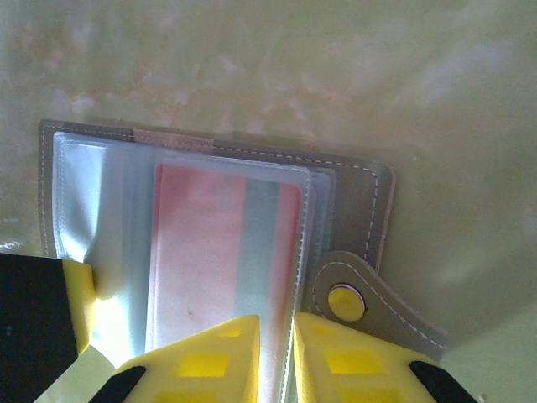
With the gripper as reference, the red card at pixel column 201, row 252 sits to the left.
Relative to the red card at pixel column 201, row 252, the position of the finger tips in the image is lower.
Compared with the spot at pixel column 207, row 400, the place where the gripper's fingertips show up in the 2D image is higher.
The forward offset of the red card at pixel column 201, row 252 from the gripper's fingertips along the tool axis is 2.7 cm.
